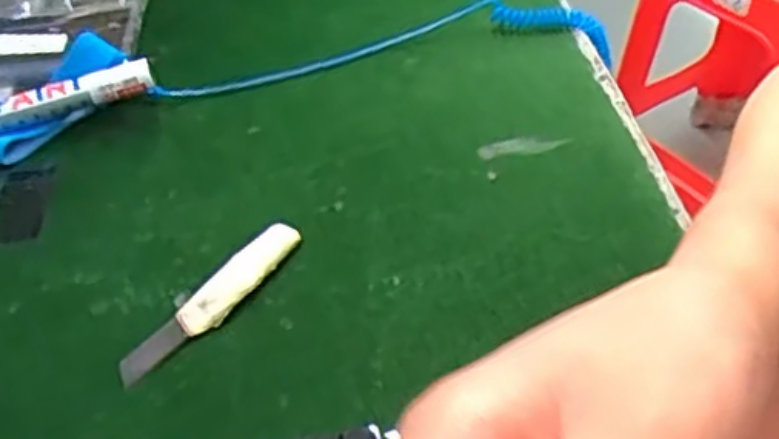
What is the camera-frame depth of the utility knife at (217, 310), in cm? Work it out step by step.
Edges: (124, 386), (293, 227)
Physical span across the line of sight ~ 8.8 cm
Span in pixels = sqrt((293 - 124)**2 + (386 - 227)**2) = 232 px
Focal length ~ 890 px
Depth = focal length * physical span / span in pixels = 890 * 8.8 / 232 = 33.8 cm
